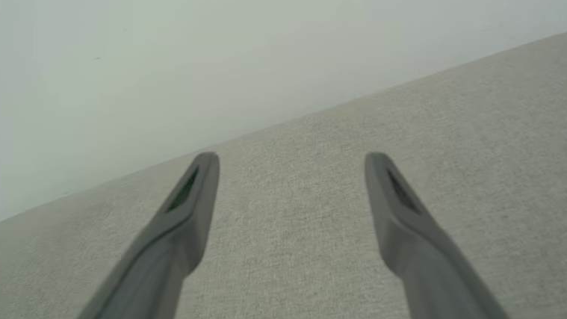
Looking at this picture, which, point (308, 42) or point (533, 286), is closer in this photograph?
point (533, 286)

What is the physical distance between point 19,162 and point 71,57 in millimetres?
300

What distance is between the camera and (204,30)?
0.599 meters

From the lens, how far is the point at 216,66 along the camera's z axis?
63.1 cm

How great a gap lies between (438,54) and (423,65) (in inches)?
1.14

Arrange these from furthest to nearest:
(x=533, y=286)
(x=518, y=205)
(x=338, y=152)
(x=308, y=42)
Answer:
(x=308, y=42), (x=338, y=152), (x=518, y=205), (x=533, y=286)

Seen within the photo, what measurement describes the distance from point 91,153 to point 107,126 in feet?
0.269

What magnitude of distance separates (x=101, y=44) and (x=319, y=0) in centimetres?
38.2

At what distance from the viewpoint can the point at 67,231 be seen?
1.514ft

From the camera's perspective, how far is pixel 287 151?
16.20 inches

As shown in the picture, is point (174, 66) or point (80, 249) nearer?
point (80, 249)

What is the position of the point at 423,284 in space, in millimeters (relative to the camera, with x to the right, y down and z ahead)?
(27, 24, 71)

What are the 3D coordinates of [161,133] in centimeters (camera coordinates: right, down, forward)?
(-23.8, -5.2, 71.2)

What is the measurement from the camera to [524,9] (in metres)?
0.544

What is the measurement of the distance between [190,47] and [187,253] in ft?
1.929

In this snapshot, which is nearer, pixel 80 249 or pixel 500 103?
pixel 500 103

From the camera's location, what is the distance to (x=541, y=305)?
188mm

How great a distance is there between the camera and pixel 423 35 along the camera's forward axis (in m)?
0.578

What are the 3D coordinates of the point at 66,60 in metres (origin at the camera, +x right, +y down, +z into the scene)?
(-0.392, -0.180, 0.646)

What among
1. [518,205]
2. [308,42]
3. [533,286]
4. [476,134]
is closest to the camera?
[533,286]

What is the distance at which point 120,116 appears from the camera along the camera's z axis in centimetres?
69.9

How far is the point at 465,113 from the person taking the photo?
0.341 metres

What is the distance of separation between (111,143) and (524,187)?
71.0 cm
